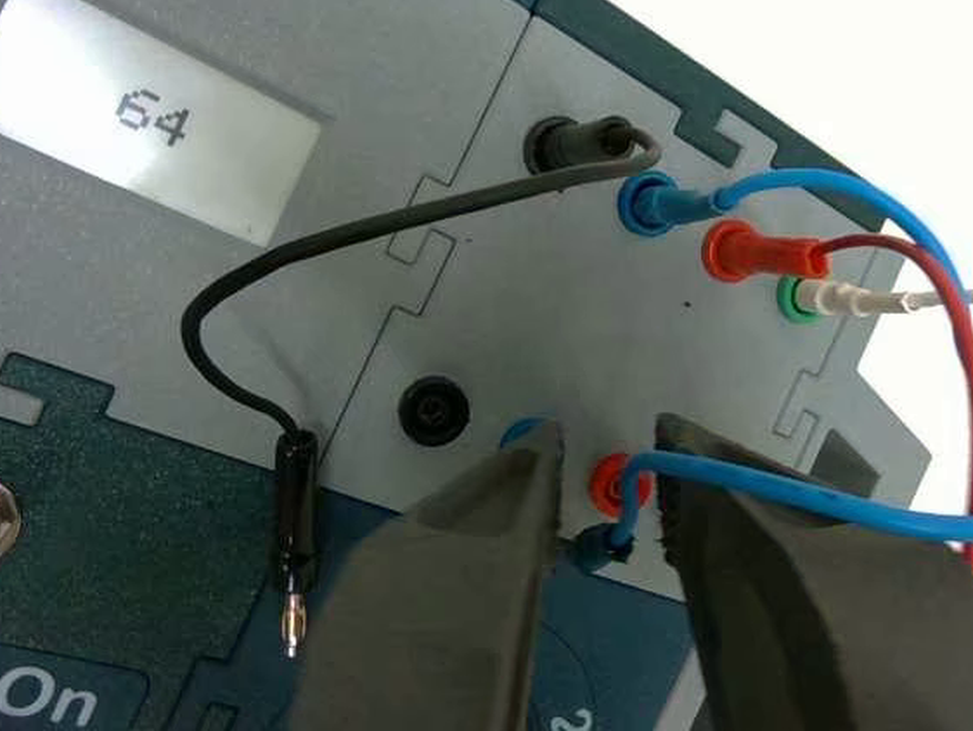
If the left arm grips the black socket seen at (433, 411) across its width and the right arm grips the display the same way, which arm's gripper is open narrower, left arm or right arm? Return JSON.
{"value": "left arm"}
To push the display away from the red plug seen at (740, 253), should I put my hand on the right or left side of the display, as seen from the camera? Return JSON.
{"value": "right"}
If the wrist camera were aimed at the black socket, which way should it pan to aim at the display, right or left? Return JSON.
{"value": "left"}
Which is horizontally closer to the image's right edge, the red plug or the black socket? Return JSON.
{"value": "the red plug"}
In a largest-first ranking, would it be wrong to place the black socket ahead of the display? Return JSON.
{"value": "yes"}
